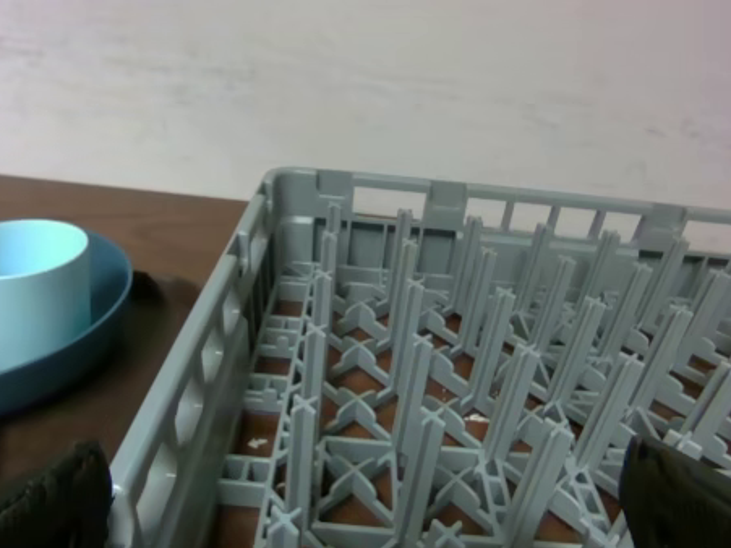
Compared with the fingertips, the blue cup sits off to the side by 21 cm left.
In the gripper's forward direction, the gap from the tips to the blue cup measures 23 cm.
